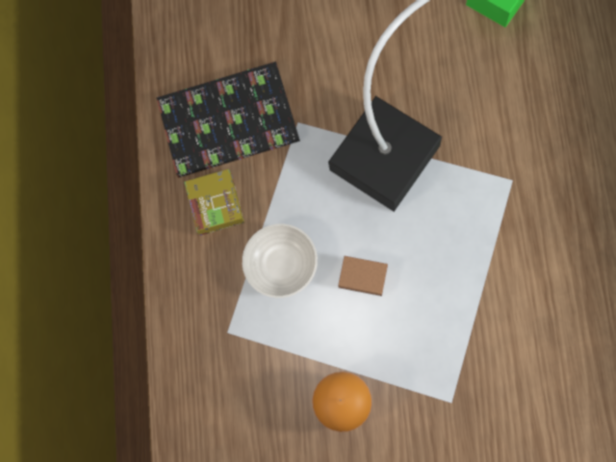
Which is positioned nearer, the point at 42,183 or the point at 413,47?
the point at 413,47

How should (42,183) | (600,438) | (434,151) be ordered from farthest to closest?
(42,183) → (434,151) → (600,438)

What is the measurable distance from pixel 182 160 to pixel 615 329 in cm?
67.7

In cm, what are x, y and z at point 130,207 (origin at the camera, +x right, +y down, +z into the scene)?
(-40.8, -5.4, 194.2)

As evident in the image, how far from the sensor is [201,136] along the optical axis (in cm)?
129.3

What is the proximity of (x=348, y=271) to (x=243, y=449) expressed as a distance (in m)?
0.29

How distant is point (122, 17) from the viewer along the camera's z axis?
81.08 inches

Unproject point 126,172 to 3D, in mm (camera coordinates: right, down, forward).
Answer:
(-421, -135, 1963)

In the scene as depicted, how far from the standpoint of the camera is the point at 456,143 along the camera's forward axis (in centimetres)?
127.0

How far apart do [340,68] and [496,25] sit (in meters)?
0.25

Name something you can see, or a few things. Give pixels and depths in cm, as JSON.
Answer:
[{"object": "book", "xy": [227, 119], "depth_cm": 129.6}, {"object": "bowl", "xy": [279, 261], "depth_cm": 124.5}, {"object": "box", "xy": [214, 202], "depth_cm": 124.9}]

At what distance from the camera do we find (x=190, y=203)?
49.27 inches

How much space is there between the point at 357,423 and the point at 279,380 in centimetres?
13.8

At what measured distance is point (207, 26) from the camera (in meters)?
1.35

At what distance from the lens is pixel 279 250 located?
124.9 cm

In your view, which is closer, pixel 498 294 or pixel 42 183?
pixel 498 294

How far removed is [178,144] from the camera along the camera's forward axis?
4.242 ft

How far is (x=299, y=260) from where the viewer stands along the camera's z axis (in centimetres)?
124.3
